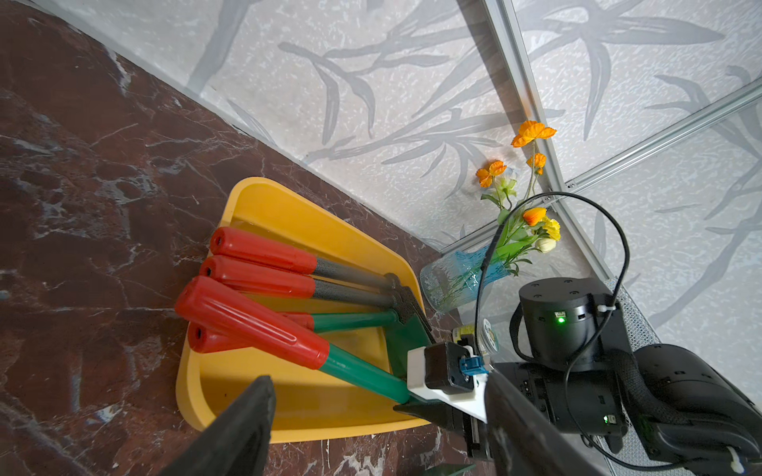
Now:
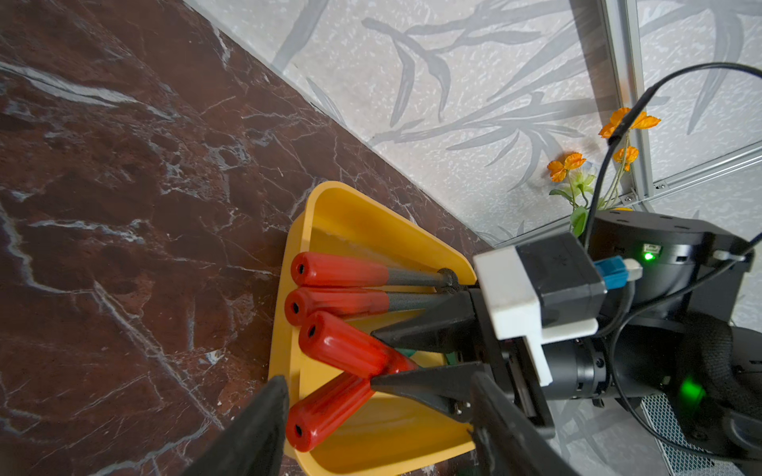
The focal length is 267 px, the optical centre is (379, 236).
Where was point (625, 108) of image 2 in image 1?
[529, 120]
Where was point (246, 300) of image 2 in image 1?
[151, 343]
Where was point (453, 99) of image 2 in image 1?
[380, 117]
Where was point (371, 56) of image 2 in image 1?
[292, 78]
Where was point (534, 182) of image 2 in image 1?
[467, 188]
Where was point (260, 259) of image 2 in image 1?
[170, 296]
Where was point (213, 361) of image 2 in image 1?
[107, 418]
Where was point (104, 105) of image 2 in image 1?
out of view
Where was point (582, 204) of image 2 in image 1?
[507, 206]
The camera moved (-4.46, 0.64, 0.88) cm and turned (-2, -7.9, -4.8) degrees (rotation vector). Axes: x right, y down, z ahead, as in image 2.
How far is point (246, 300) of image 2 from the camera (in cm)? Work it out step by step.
In image 1: (151, 343)
Lens distortion: small
With the camera's turn undone = (151, 343) rotated by (2, 7.9, 4.8) degrees = (204, 307)
Disparity in x = 204 − 246 = -42 px
Pixels from centre = 204 − 379 = -175 px
Depth = (focal length × move right − pixels from centre × move ahead) / disparity = (267 × (-4.46) − (-175) × 0.88) / (-42) = (-1190.82 − (-154)) / (-42) = -1036.82 / (-42) = 24.7 cm
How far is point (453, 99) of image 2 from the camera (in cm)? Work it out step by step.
In image 1: (380, 117)
Lens distortion: small, but non-square pixels can throw off triangulation
Depth by eye ≈ 48.4 cm
